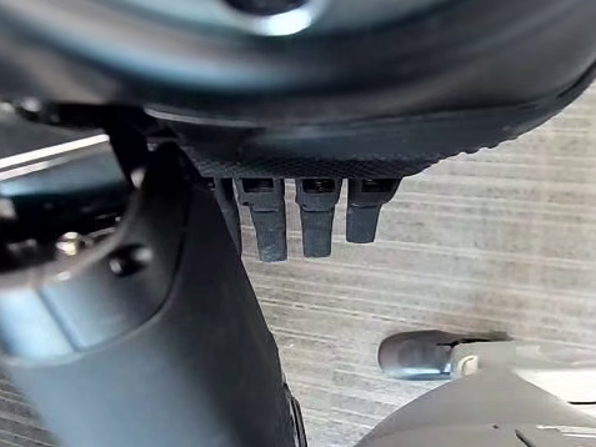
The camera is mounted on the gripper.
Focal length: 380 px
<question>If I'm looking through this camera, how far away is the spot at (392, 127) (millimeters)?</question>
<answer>~65mm</answer>
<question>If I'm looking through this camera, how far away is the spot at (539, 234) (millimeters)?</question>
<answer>~580mm</answer>
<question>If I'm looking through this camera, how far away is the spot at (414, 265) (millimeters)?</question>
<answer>~635mm</answer>
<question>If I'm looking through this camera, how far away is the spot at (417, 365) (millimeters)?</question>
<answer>~593mm</answer>
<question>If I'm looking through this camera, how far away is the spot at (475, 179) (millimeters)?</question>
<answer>~612mm</answer>
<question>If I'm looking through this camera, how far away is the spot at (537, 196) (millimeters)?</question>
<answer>~583mm</answer>
